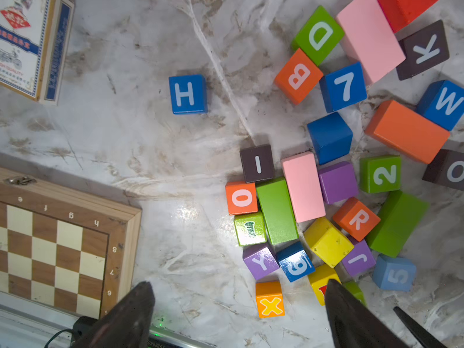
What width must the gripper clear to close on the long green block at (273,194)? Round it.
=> 0.03 m
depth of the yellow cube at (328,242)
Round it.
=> 0.18 m
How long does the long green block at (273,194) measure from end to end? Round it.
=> 0.06 m
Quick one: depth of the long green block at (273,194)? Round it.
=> 0.19 m
